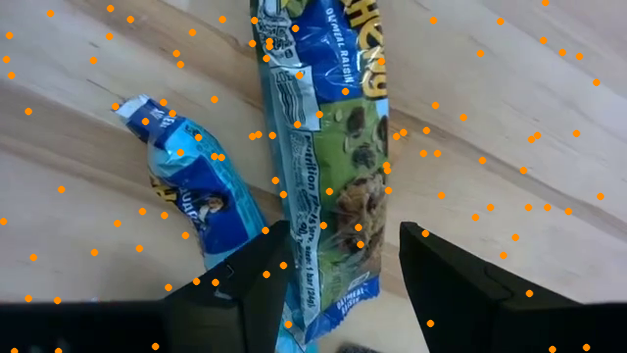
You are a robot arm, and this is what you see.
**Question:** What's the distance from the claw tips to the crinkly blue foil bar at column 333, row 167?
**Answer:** approx. 0.030 metres

